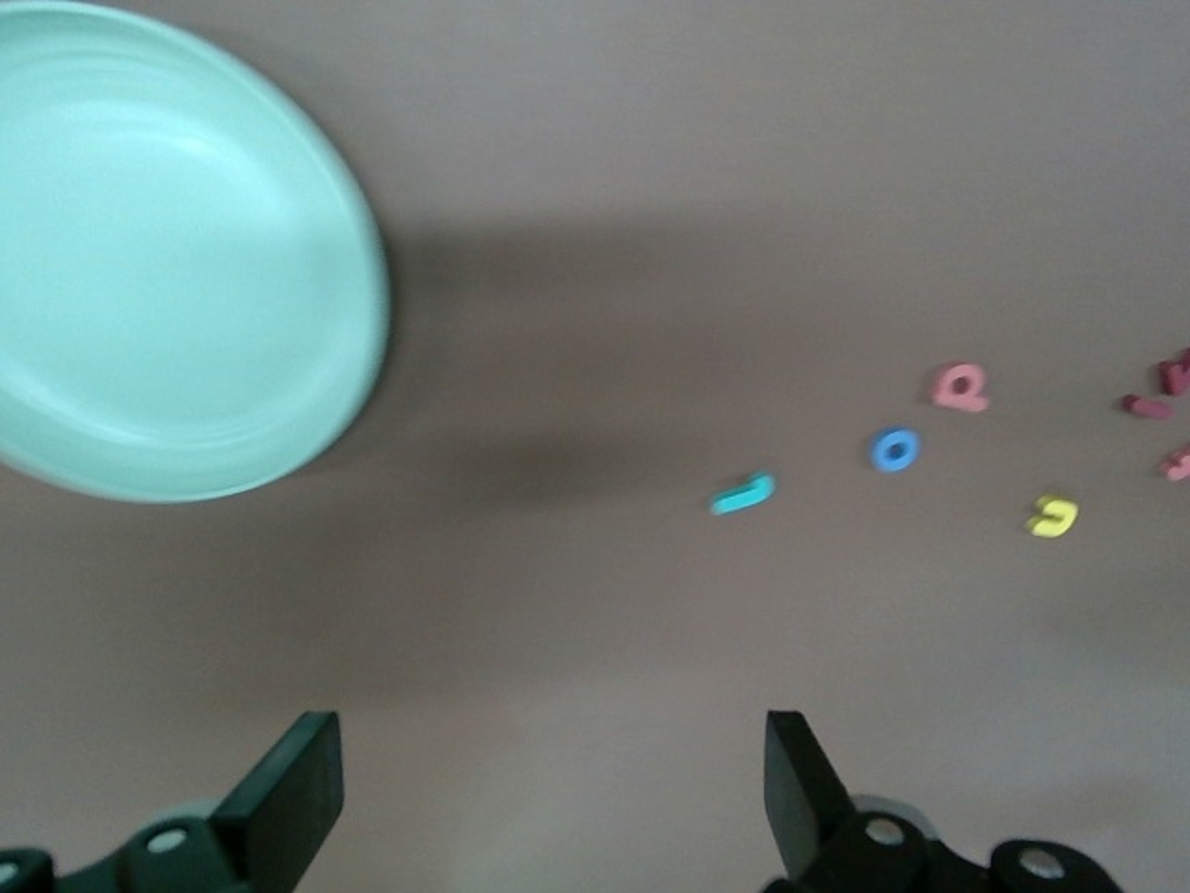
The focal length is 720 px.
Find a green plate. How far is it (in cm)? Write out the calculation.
Position in the image: (196, 293)
Endpoints: (194, 38), (194, 499)
Size in the image = 499 − 38 = 461 px
Real size ≈ 19.3 cm
Distance from the camera = focal length × real size / size in the image = 720 × 19.3 / 461 = 30.1 cm
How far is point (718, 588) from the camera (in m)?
0.431
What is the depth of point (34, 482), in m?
0.347
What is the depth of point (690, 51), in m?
0.311
